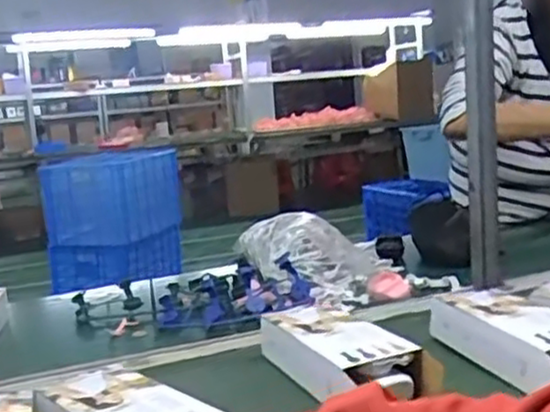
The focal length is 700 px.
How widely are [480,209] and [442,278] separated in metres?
0.120

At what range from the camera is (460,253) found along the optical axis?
1.250m

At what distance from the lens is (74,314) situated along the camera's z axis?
1.019 meters

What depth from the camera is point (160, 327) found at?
0.965m

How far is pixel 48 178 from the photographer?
2.833 meters

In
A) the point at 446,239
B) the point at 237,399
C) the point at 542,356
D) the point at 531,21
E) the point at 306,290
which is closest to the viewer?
the point at 542,356

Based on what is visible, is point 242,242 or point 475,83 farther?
point 242,242

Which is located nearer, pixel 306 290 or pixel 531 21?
pixel 306 290

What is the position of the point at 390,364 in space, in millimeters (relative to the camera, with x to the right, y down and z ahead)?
(115, 159, 730)

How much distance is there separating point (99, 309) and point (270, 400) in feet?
1.063

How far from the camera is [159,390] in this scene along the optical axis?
2.166 feet

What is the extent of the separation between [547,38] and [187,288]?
914 millimetres

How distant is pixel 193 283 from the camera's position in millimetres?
1119

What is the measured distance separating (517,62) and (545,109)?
106 mm

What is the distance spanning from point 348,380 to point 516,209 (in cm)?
90.7

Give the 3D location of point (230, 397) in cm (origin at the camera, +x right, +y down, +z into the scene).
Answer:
(-5.4, 22.9, 84.4)

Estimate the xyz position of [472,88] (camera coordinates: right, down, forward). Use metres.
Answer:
(0.280, -0.169, 1.034)

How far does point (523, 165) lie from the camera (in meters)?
1.476

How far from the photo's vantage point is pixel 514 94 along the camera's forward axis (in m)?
1.441

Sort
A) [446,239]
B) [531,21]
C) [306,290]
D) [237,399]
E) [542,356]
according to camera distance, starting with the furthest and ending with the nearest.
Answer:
[531,21]
[446,239]
[306,290]
[237,399]
[542,356]

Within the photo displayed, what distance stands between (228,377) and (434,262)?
51.5 cm

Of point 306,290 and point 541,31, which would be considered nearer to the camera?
point 306,290

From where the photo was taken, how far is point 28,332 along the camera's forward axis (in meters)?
0.973
